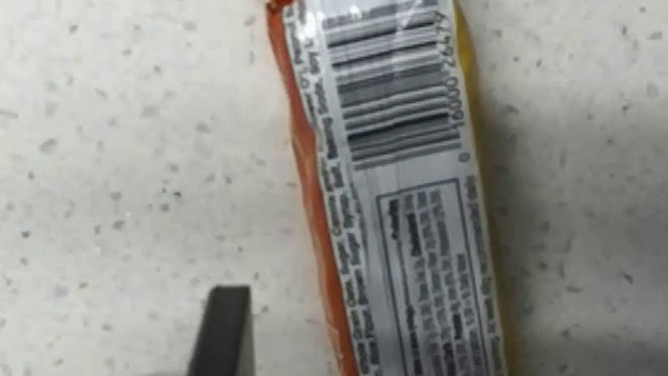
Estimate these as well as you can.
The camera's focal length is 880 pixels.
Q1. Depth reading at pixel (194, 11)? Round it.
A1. Approx. 8 inches.

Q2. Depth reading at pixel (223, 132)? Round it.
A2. Approx. 8 inches.

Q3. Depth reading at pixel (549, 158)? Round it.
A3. Approx. 8 inches.

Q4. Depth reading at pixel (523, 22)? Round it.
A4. Approx. 8 inches.

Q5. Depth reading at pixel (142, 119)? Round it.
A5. Approx. 8 inches.

